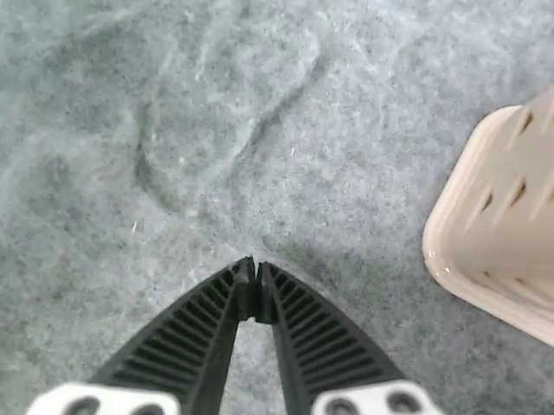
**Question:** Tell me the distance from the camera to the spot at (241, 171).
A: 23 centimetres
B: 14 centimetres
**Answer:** B

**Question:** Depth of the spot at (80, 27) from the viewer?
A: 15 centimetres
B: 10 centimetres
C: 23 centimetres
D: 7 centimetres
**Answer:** A

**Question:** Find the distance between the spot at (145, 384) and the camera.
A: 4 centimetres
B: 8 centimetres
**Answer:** B

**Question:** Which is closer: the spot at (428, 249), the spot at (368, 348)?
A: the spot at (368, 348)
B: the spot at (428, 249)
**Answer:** A

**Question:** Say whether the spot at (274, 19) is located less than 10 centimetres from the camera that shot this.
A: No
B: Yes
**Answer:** A

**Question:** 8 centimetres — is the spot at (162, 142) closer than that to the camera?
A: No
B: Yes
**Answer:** A

